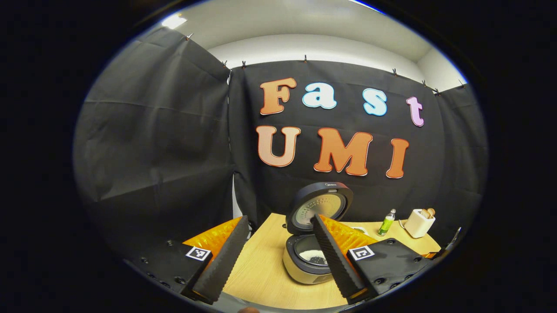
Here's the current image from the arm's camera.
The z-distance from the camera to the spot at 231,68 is 91.5 centimeters.
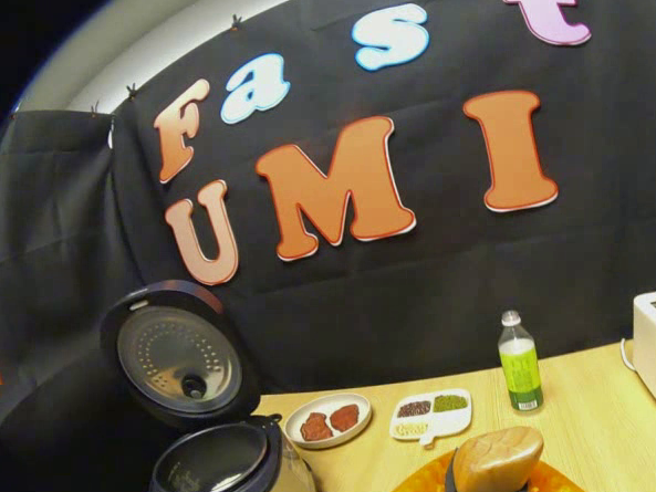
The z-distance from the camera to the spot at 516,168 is 66.3 centimeters.
